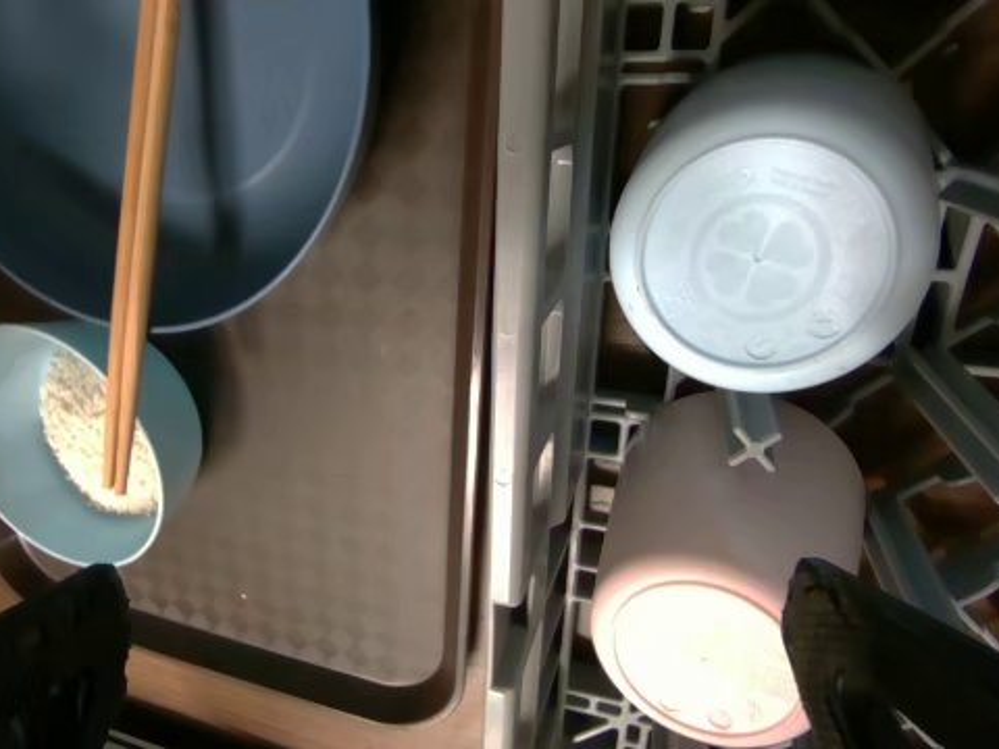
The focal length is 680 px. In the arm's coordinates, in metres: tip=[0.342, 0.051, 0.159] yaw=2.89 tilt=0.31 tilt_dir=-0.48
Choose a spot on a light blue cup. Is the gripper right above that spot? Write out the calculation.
Light blue cup: pixel (5, 352)
Spot straight below the gripper: (532, 420)
Error right in the picture ≈ -0.249 m
Error up in the picture ≈ -0.033 m (measured in the arm's xy plane; from this camera angle, the point appears above the landing spot)
Picture right, in the arm's axes = (cos(yaw), sin(yaw)) = (cos(2.89), sin(2.89)) = (-0.969, 0.249)
Picture up, in the arm's axes = (-sin(yaw), cos(yaw)) = (-0.249, -0.969)
Move = error right × picture right + error up × picture up = -0.249 × (-0.969, 0.249) + (-0.033) × (-0.249, -0.969) = (0.249, -0.030) m
New position = tip + move = (0.342, 0.051) + (0.249, -0.030) = (0.591, 0.021) m
Length of the move = √(0.249² + (-0.030)²) = 0.251 m
Lined up (within 0.02 m)? 0.251 ≥ 0.02, so no
